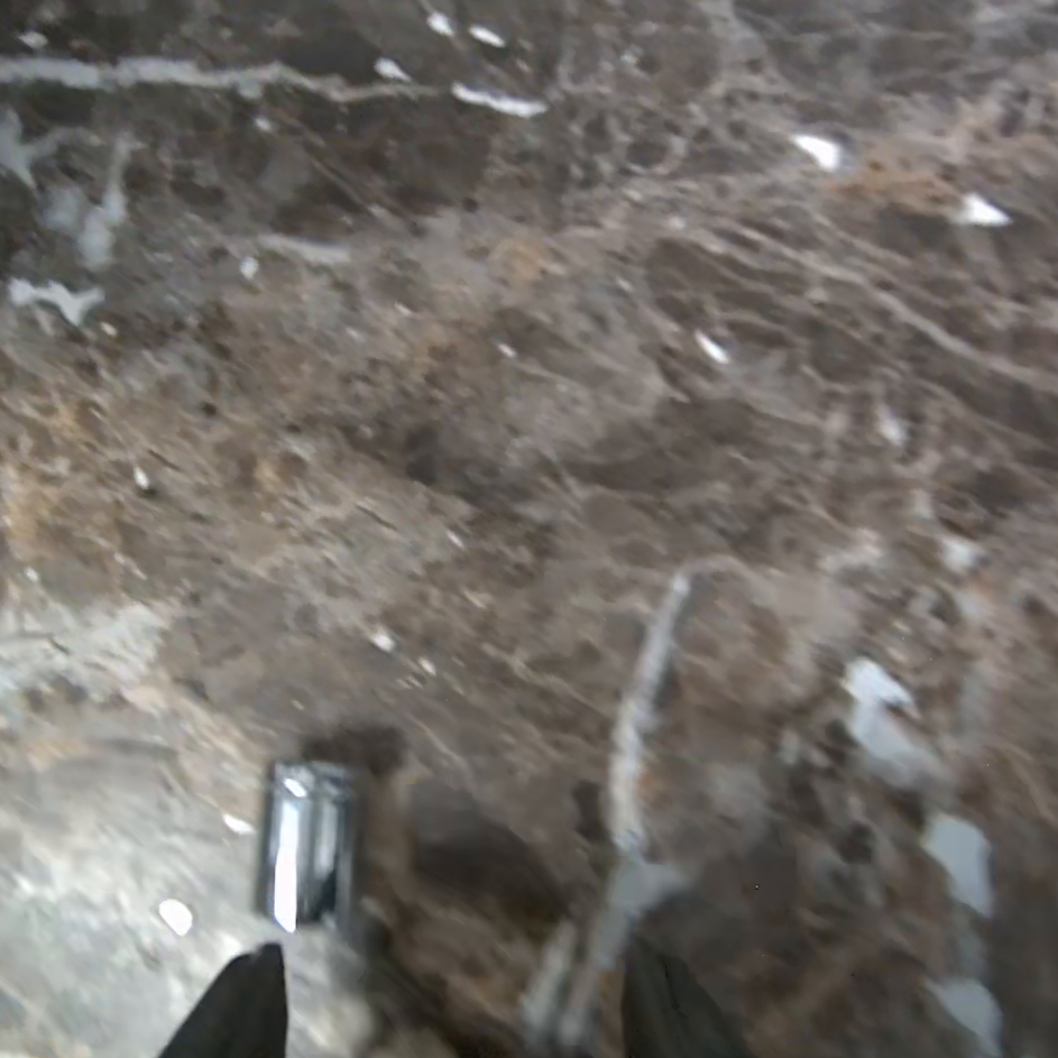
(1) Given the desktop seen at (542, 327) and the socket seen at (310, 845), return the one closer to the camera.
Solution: the socket
